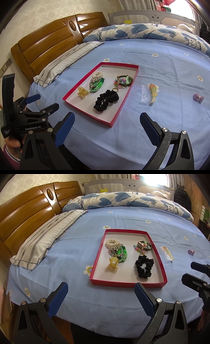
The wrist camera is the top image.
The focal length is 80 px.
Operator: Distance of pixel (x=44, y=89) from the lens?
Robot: approx. 43.5 centimetres
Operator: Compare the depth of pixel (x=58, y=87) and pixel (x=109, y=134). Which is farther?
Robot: pixel (x=58, y=87)
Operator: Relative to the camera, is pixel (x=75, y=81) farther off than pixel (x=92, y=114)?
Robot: yes
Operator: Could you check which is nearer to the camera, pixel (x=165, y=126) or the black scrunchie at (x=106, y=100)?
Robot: pixel (x=165, y=126)
